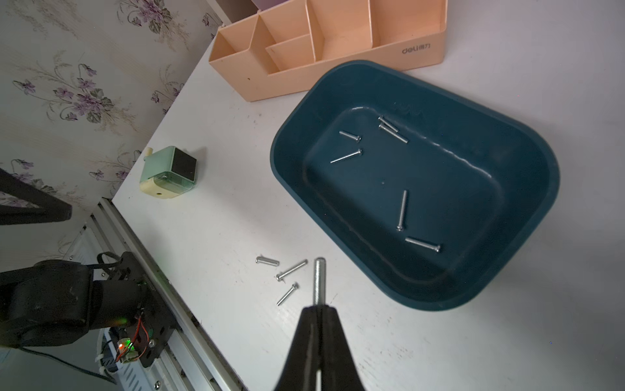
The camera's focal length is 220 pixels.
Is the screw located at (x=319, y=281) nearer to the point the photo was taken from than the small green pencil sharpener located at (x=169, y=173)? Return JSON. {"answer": true}
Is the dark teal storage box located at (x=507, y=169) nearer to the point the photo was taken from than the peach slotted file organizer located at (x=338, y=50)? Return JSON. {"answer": true}
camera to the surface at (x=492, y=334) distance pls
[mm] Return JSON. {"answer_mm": 189}
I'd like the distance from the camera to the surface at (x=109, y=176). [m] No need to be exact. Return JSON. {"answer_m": 0.54}
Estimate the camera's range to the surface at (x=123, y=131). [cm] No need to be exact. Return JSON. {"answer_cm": 53}
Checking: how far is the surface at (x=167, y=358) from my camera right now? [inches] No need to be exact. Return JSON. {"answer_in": 12}
